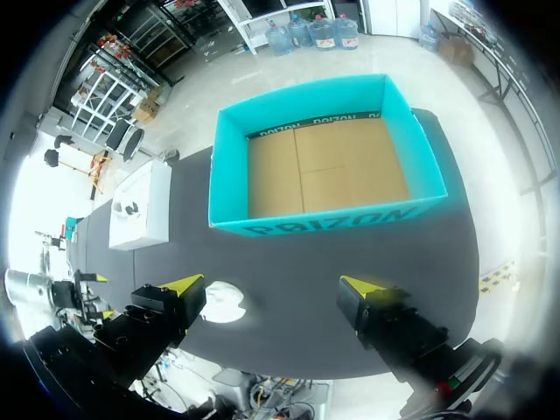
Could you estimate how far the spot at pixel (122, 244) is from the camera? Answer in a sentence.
The spot at pixel (122, 244) appears at a camera distance of 562 mm.
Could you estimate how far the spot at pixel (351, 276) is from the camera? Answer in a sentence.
The spot at pixel (351, 276) appears at a camera distance of 354 mm.
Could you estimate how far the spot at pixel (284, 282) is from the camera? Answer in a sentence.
The spot at pixel (284, 282) appears at a camera distance of 402 mm.
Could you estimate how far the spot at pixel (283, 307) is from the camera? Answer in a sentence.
The spot at pixel (283, 307) appears at a camera distance of 390 mm.
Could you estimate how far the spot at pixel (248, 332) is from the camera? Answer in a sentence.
The spot at pixel (248, 332) appears at a camera distance of 402 mm.
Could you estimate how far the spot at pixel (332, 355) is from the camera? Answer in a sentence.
The spot at pixel (332, 355) appears at a camera distance of 322 mm.
